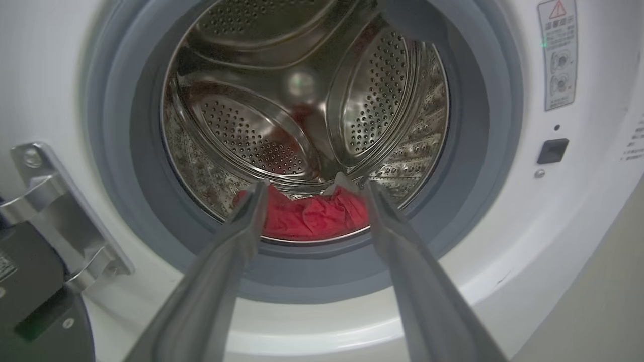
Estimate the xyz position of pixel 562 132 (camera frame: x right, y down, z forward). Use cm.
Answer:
(20.3, -3.6, 20.1)

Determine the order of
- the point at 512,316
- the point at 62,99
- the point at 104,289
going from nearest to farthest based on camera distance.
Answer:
1. the point at 62,99
2. the point at 104,289
3. the point at 512,316

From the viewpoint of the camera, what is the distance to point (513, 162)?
214 millimetres

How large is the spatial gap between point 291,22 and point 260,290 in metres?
0.457

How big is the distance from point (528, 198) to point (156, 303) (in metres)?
0.406

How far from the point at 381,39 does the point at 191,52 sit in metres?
0.386

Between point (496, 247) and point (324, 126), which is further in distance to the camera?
point (324, 126)

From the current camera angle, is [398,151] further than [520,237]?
Yes

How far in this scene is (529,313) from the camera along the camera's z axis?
32.6 centimetres

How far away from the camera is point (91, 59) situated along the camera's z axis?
14.7 centimetres

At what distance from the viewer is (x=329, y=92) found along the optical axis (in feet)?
1.788

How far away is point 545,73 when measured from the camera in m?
0.174

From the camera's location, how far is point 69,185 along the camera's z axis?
7.35 inches

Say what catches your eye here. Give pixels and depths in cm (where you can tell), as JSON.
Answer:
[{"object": "grey rubber ring", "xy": [473, 125]}, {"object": "drum", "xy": [251, 136], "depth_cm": 59.5}]

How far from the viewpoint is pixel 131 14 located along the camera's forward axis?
0.447ft

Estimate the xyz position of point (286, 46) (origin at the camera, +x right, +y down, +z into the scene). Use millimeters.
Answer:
(-68, -254, 484)

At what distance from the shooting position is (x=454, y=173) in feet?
0.835

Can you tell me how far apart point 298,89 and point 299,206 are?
0.881 feet
